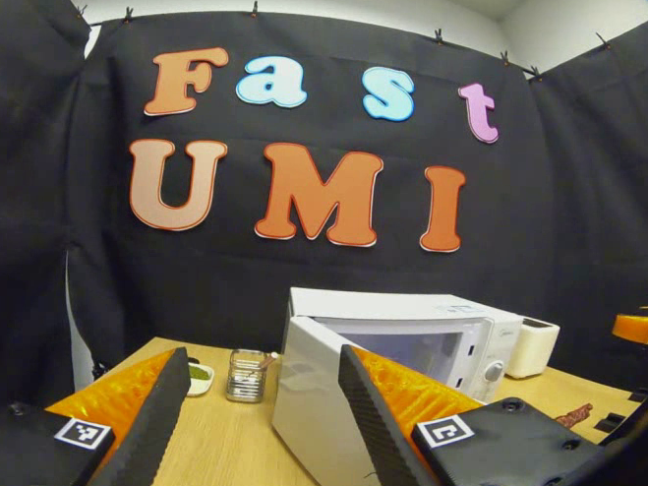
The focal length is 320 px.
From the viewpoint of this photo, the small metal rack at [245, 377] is 22 in away.
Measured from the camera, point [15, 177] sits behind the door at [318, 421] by 6 in.
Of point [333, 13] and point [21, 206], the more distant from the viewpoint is point [333, 13].
